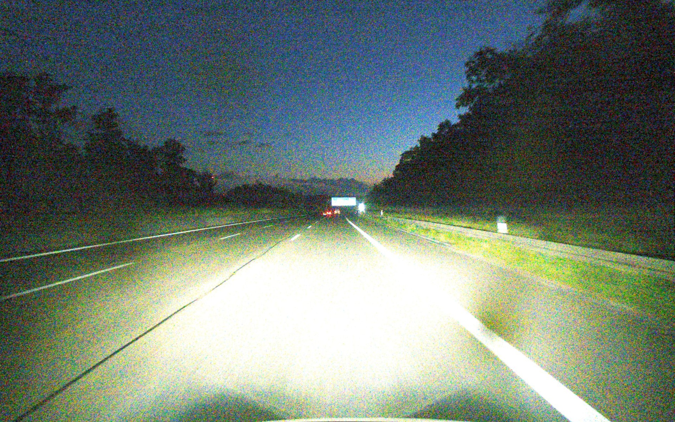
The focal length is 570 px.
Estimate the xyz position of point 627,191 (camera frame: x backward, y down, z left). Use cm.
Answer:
(-1680, -46, -841)

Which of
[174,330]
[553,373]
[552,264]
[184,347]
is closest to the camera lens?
[553,373]

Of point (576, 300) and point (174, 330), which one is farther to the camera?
point (576, 300)

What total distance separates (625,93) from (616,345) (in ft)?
69.9

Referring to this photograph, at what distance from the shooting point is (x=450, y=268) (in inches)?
584

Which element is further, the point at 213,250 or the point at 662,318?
the point at 213,250

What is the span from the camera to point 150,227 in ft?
105

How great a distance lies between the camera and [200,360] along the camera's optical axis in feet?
19.1

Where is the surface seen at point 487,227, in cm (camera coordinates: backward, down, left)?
(-2050, 66, -520)

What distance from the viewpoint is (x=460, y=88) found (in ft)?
222

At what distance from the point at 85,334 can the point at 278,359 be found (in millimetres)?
2736

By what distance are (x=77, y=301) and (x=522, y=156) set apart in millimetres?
20443

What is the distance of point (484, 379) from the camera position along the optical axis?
5313mm

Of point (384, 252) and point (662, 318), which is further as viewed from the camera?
point (384, 252)

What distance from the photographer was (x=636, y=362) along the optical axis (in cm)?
587

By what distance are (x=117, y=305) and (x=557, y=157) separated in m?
17.4

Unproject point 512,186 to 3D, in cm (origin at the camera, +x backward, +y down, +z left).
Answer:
(-2662, -95, -795)

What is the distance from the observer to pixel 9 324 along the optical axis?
7.55 m

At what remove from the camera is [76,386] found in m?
4.95

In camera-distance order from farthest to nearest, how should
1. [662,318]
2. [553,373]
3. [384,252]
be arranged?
[384,252] → [662,318] → [553,373]

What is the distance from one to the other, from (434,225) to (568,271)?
59.7 ft

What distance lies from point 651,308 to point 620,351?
9.27ft

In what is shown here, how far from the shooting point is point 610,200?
17.8 meters
